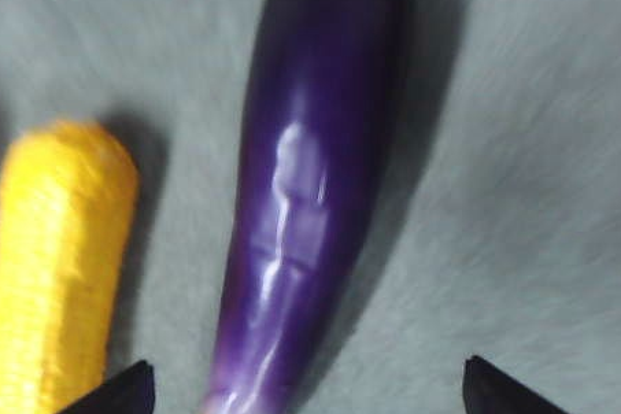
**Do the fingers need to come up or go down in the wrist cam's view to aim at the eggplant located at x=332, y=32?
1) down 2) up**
2

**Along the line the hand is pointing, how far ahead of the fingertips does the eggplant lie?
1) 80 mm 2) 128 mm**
1

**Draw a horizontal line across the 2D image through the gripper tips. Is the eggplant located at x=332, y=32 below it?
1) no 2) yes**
1

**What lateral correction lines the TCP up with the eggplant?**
6 mm right

